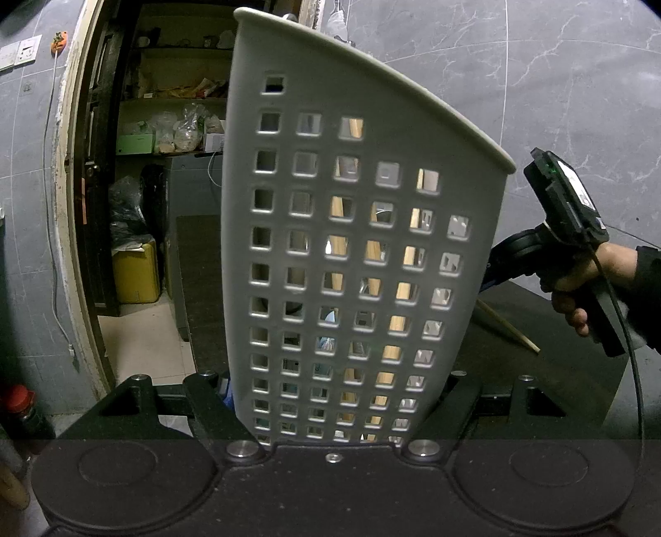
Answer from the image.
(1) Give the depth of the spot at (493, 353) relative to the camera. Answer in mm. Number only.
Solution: 240
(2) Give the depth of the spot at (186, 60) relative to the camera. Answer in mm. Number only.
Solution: 1370
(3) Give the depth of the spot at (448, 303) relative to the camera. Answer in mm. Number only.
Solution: 78
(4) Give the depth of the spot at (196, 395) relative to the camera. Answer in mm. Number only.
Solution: 79
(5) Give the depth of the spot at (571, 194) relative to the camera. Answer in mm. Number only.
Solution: 158
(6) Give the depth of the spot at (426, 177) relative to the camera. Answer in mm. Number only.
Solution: 68
